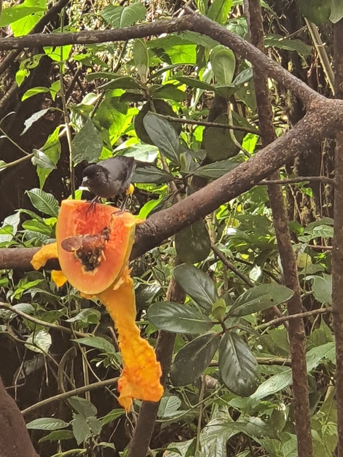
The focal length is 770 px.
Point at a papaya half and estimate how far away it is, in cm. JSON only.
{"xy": [93, 244], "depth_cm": 137.0}
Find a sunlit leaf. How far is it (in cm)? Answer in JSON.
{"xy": [178, 318], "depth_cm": 145.8}
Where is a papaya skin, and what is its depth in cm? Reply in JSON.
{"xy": [132, 345], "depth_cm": 138.6}
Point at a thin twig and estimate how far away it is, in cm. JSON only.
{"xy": [210, 124], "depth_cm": 152.3}
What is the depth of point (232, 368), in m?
1.45
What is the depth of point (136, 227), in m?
1.30
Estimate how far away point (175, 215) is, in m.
1.29
